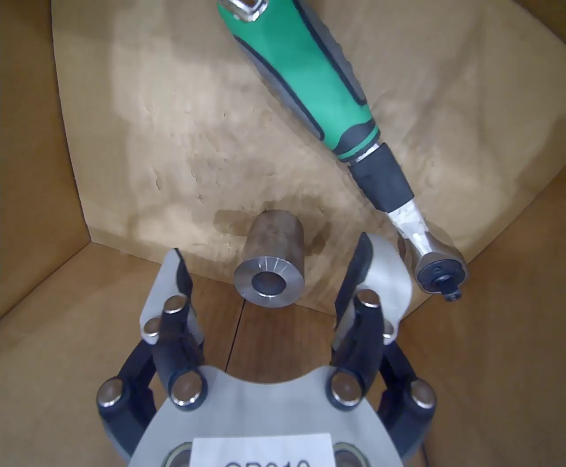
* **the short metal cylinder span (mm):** 61
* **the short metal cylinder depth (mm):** 116
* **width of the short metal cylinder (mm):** 36
